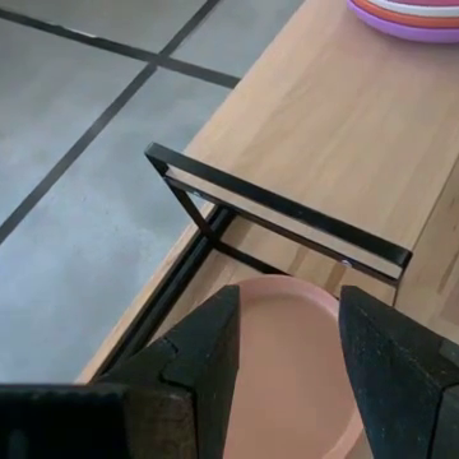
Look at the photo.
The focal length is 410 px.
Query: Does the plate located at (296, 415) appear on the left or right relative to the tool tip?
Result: Right
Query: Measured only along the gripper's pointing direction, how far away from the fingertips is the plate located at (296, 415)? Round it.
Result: 19 centimeters
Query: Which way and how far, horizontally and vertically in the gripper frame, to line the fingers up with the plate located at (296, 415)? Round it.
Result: Right: 2 centimeters and down: 22 centimeters
